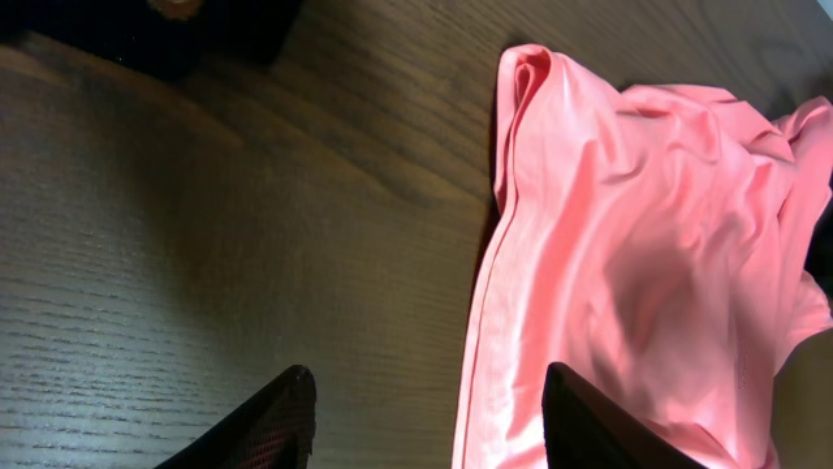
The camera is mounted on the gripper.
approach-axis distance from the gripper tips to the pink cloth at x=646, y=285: 19.6 centimetres
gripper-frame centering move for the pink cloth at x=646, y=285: Right 17.0 centimetres, then down 10.0 centimetres
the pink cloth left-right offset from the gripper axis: Right 17.0 centimetres
